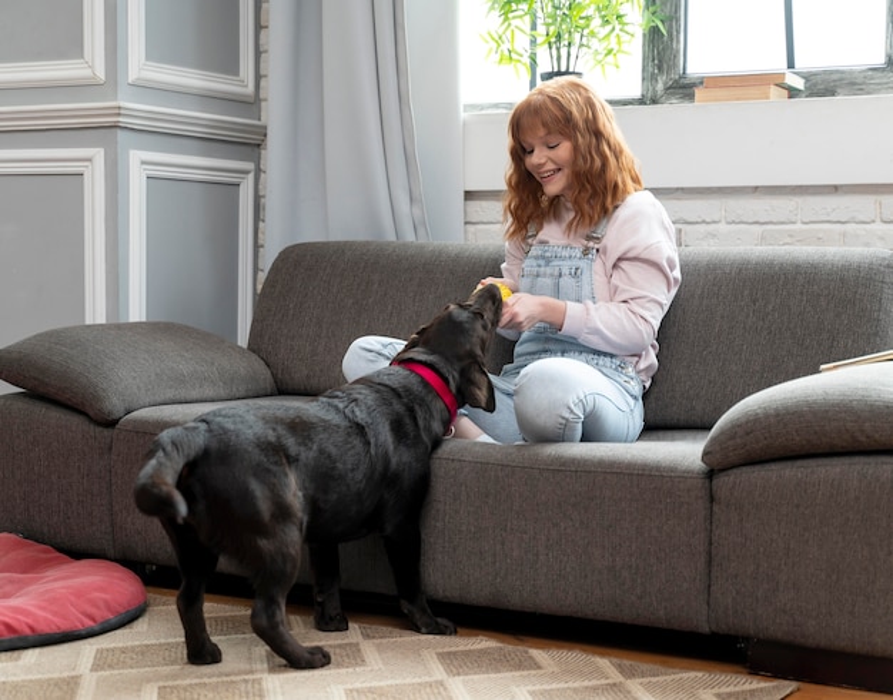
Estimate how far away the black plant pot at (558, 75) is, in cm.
337.7
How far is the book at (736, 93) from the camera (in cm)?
312.5
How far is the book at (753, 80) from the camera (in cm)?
312.3
